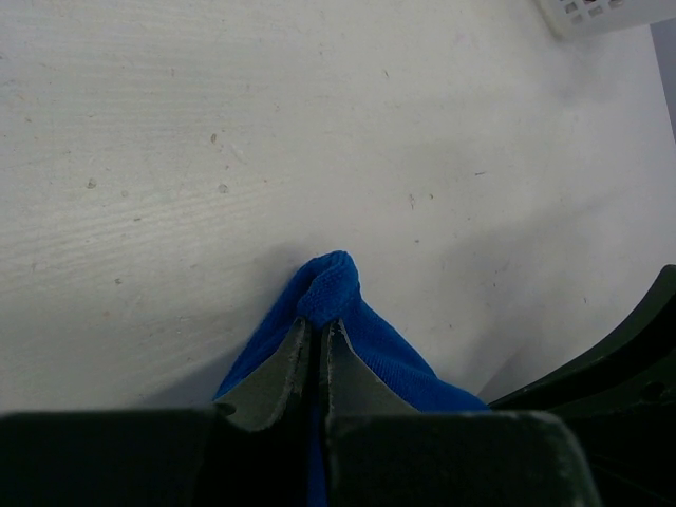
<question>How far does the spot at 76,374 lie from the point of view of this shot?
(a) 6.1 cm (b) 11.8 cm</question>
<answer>b</answer>
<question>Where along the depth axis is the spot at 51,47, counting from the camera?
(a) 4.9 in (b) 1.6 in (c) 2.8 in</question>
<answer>a</answer>
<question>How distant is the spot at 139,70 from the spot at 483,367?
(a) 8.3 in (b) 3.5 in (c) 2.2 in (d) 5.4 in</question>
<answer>a</answer>
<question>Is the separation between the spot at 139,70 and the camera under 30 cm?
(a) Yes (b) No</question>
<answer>a</answer>
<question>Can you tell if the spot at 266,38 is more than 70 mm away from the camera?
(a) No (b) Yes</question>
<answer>b</answer>
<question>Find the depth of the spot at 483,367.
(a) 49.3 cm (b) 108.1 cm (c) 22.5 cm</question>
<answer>c</answer>
